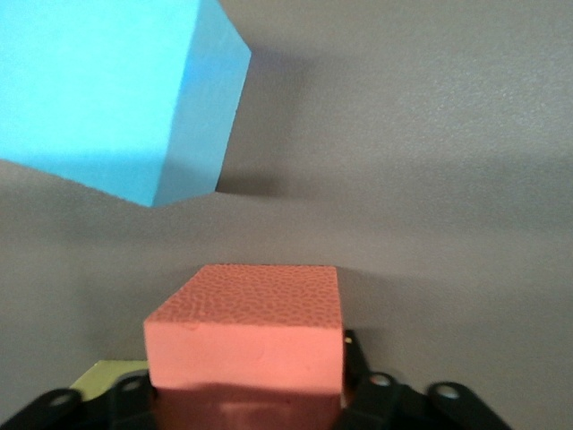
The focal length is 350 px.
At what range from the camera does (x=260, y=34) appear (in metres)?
0.14

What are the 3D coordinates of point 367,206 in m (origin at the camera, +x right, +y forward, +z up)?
(0.034, 0.150, 0.004)

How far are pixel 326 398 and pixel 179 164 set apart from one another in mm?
83

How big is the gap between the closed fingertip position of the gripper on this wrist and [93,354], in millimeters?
90

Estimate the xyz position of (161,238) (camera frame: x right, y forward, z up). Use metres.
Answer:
(-0.059, 0.162, -0.010)

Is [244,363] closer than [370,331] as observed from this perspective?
Yes

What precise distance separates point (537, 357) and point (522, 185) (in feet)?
0.25

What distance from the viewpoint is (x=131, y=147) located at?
0.09m

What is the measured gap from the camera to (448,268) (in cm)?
15.0

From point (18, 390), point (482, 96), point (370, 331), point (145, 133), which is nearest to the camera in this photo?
point (145, 133)

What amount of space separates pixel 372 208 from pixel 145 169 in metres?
0.09

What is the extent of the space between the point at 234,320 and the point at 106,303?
100mm

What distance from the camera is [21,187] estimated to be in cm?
16.5

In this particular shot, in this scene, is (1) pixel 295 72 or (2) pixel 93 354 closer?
(1) pixel 295 72

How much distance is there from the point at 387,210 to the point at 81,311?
15.6 centimetres

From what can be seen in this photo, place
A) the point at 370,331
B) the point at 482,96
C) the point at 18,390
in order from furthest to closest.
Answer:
the point at 18,390
the point at 370,331
the point at 482,96

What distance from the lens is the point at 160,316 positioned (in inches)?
4.14

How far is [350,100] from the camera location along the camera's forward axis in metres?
0.14

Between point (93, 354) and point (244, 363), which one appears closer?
point (244, 363)

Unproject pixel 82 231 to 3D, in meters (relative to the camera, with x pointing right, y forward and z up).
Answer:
(-0.099, 0.165, -0.007)

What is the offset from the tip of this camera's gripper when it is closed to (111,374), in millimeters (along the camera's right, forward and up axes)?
(-75, 3, -17)

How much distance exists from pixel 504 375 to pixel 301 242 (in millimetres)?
110

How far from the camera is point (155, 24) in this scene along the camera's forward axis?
0.289ft

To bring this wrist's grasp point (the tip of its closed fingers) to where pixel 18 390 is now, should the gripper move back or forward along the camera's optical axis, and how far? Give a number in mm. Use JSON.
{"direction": "forward", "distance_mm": 19}

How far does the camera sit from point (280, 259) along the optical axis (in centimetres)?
15.7

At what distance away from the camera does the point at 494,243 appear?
147 millimetres

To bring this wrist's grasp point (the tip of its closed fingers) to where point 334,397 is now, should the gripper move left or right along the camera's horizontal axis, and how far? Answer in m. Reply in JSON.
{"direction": "right", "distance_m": 0.025}
